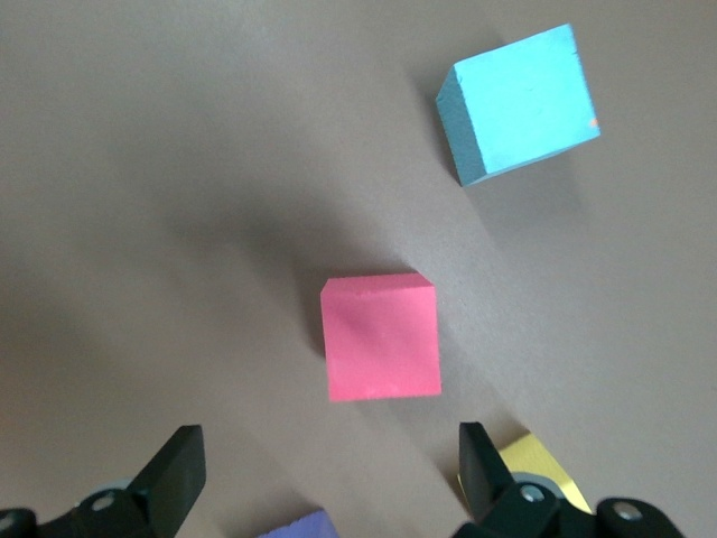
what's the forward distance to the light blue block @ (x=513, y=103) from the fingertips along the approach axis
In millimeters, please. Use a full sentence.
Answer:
In the pointing direction, the distance still to close between the jaws and the light blue block @ (x=513, y=103) is 69mm.
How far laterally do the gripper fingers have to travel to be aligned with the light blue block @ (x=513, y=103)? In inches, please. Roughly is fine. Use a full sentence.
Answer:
Lining my fingers up with the light blue block @ (x=513, y=103) takes a sideways move of 3in right.
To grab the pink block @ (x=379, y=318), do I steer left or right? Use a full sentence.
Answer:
With the gripper as reference, the pink block @ (x=379, y=318) sits to the right.
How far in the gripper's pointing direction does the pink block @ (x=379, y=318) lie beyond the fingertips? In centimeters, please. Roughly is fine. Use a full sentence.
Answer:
Depth-wise, along the approach, the pink block @ (x=379, y=318) lies in front of the fingers by 6cm.
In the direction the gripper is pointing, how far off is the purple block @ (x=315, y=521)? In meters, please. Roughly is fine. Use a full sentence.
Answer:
Ignoring sideways offset, the purple block @ (x=315, y=521) is ahead of the fingertips along the gripper's axis by 0.11m.
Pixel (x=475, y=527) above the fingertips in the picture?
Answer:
No.
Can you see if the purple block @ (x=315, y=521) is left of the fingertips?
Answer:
Yes.
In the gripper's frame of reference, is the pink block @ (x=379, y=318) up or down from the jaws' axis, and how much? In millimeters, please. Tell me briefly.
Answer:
It's 28mm up in the gripper's frame.
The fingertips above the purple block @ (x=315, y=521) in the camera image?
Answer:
Yes.
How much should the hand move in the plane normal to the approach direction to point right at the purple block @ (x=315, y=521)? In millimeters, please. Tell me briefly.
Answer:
It's 18mm left and 120mm down.
